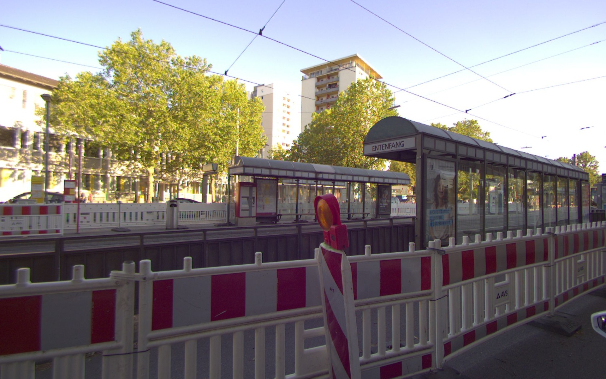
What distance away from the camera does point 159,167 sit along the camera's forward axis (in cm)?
3505

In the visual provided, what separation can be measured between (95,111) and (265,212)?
855 inches

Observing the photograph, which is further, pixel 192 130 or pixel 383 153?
pixel 192 130

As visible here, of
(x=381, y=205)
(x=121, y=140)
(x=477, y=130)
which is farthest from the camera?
(x=477, y=130)

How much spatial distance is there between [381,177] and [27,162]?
1342 inches

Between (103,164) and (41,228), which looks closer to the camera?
(41,228)

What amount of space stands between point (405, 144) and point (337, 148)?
1615 inches

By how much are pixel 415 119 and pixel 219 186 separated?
163ft

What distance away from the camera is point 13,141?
97.5 feet

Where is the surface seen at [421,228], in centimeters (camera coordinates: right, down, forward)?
(239, 72, 636)

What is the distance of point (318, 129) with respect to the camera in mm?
53389

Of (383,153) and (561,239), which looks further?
(383,153)

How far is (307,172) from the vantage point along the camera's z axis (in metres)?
15.4

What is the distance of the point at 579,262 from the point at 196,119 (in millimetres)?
35933

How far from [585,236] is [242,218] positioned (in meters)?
12.1

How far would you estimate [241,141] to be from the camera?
4227 centimetres

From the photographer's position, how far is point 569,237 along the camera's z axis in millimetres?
4113

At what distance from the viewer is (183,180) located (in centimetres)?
4691

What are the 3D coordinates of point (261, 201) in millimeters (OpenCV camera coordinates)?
(-2182, 457, 15599)

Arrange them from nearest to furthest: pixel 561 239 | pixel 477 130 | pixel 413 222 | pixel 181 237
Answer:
pixel 561 239
pixel 413 222
pixel 181 237
pixel 477 130

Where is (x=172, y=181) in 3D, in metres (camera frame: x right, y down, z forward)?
(-18.26, -1.39, 42.60)

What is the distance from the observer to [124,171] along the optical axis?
38968mm

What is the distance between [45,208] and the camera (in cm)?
943
